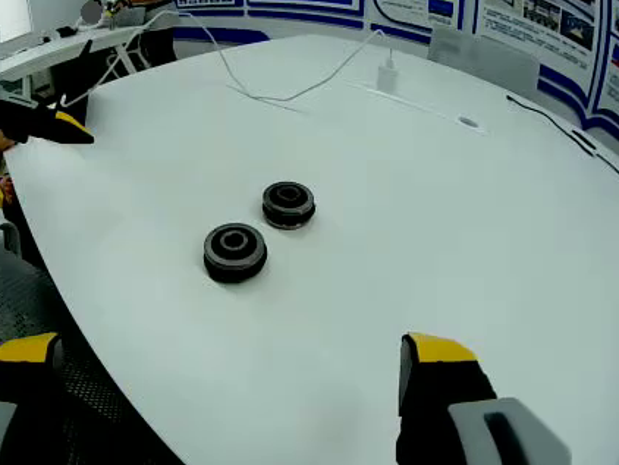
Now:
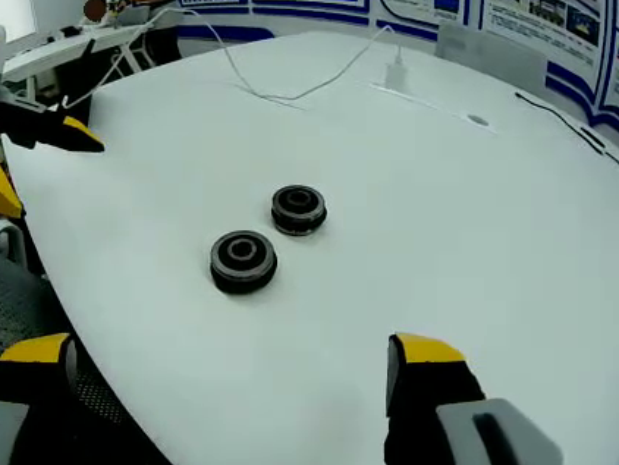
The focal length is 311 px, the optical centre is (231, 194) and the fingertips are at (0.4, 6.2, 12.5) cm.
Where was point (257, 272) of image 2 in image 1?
[248, 261]
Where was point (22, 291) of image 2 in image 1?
[23, 281]
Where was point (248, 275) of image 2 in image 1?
[240, 264]
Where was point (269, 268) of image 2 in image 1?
[260, 258]
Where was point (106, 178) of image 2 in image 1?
[103, 175]
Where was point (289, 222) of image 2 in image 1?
[279, 216]
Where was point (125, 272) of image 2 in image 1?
[121, 264]
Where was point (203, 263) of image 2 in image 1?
[196, 253]
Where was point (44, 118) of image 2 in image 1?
[37, 112]
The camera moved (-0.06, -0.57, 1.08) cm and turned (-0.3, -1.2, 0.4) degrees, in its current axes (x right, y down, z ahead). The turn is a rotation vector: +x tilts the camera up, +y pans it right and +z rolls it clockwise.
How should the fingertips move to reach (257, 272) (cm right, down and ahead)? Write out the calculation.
In image 1: (248, 261)
Lens distortion: small
With the camera's turn undone = (248, 261) rotated by (0.3, 1.2, -0.4) degrees = (255, 259)
Parallax in y = 259 - 272 = -13 px
Pixels from centre = 259 - 194 = 65 px
Depth = (focal length · move down - pixels from centre · move ahead) / parallax = (311 · (-0.57) - 65 · 1.08) / (-13) = (-177.27 - 70.2) / (-13) = -247.47 / (-13) = 19.0 cm
Right of the camera = (x - centre x) · depth / focal length = (257 - 231) · 19.0 / 311 = 1.6 cm
Down from the camera = (y - centre y) · depth / focal length = (272 - 194) · 19.0 / 311 = 4.8 cm
From the fingertips = (right, down, depth) - fingertips = (1.6, 4.8, 19.0) - (0.4, 6.2, 12.5) = (1.2, -1.4, 6.5) cm
Between the fingers? no
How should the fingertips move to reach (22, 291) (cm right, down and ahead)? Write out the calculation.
In image 1: (23, 281)
Lens distortion: too large to triangulate
Estimated depth ≈ 18.0 cm
Right of the camera ≈ -15.1 cm
Down from the camera ≈ 7.0 cm
From the fingertips = (right, down, depth) - fingertips = (-15.1, 7.0, 18.0) - (0.4, 6.2, 12.5) = (-15.5, 0.8, 5.5) cm
Between the fingers? no
